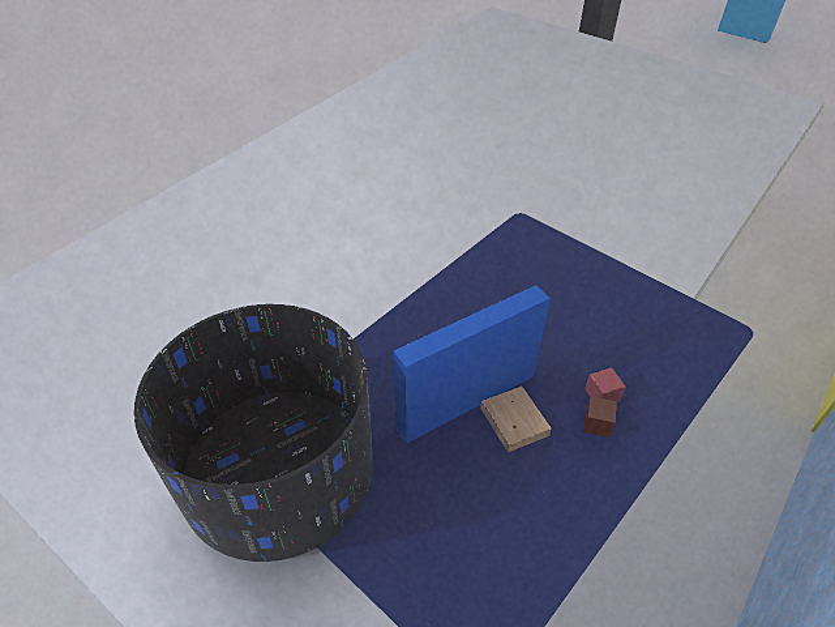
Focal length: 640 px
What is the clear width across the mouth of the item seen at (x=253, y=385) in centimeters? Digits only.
23
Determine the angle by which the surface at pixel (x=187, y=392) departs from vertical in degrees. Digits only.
1
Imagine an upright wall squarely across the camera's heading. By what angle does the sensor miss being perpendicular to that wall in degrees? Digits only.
44
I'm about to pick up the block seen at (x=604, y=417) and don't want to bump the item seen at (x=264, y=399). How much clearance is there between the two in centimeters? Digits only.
27
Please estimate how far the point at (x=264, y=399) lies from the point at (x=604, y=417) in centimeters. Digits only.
44
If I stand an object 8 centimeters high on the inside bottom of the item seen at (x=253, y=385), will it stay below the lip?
yes
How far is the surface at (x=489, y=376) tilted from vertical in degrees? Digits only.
0
